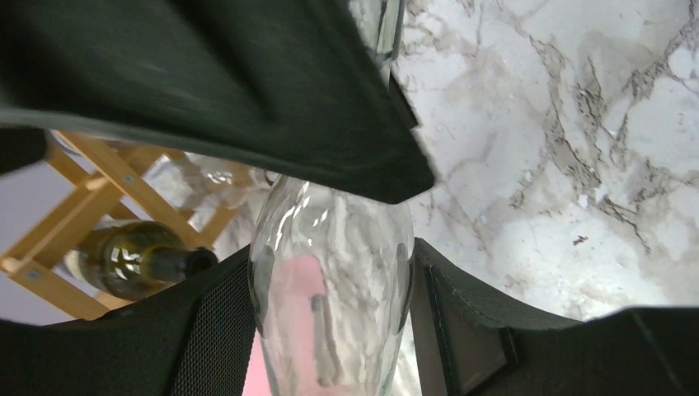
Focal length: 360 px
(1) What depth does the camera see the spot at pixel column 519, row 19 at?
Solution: 252 millimetres
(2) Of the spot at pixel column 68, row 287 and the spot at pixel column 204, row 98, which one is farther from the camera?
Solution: The spot at pixel column 68, row 287
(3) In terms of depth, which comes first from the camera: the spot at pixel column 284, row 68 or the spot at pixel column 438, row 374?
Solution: The spot at pixel column 284, row 68
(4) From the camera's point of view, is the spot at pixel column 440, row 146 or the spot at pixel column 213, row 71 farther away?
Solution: The spot at pixel column 440, row 146
